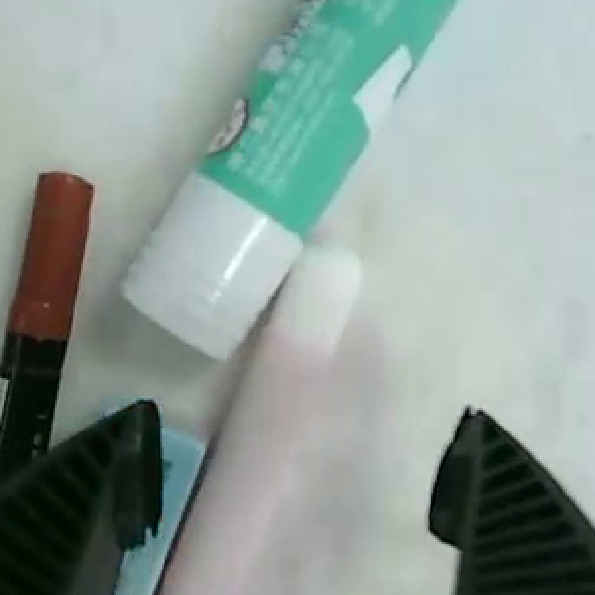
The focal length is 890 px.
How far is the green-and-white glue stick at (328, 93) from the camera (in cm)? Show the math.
Actual size ≈ 2.2 cm
Opposite edges: (264, 52), (377, 124)
Size in pixels = √((377 − 264)² + (124 − 52)²) = 134 px
Distance from the camera = focal length × actual size ÷ size in pixels = 890 × 2.2 ÷ 134 = 14.6 cm
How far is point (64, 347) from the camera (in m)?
0.15
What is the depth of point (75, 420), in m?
0.16
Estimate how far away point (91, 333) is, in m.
0.16
